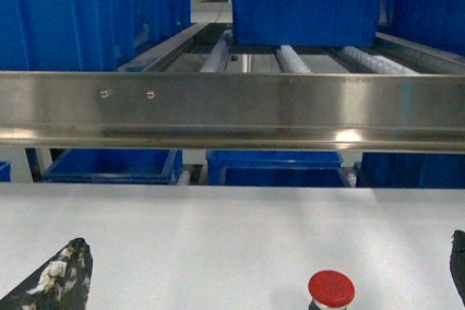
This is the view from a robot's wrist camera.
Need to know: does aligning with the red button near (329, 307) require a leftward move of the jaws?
no
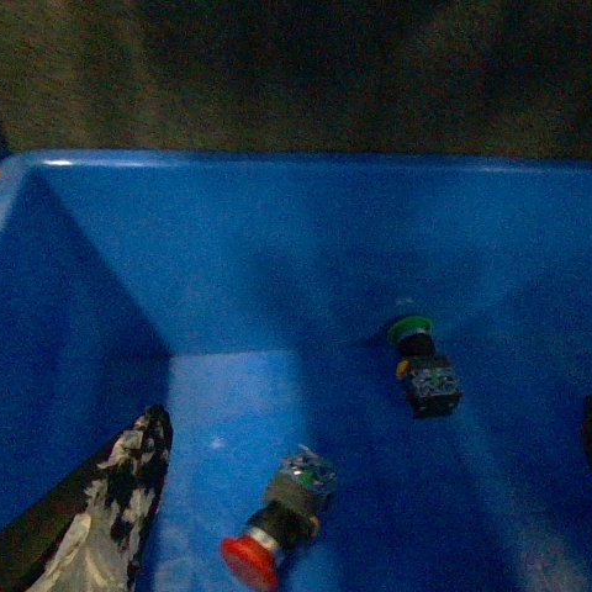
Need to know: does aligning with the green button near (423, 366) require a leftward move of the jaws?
no
